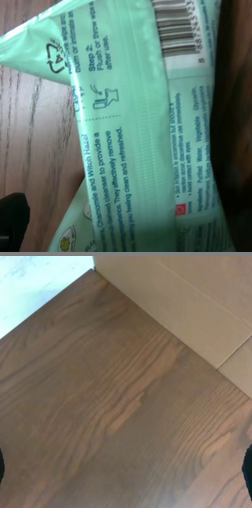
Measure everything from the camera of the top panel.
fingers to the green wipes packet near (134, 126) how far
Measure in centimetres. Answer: About 4.6 cm
